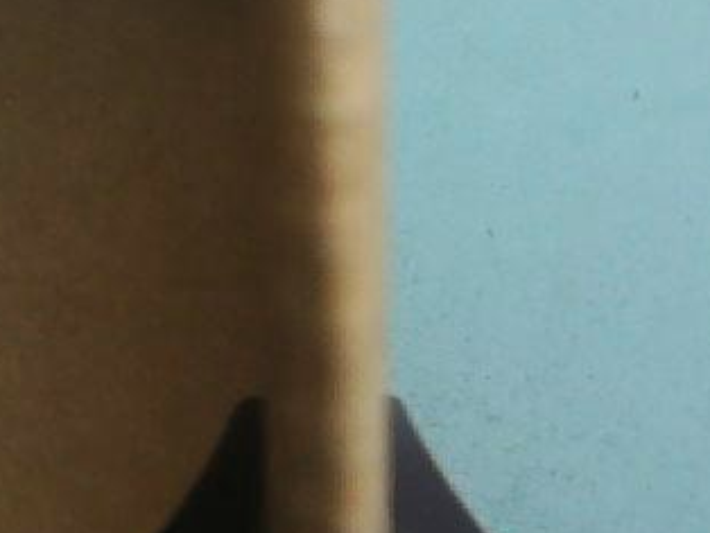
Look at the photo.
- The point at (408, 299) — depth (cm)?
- 40.9 cm.
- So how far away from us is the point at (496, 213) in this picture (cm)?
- Maybe 42.6 cm.
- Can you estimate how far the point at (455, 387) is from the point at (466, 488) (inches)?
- Estimated: 1.4 in.
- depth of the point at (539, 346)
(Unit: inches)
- 16.0 in.
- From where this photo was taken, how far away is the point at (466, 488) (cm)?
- Looks like 38.5 cm.
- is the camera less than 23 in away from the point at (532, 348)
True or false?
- True
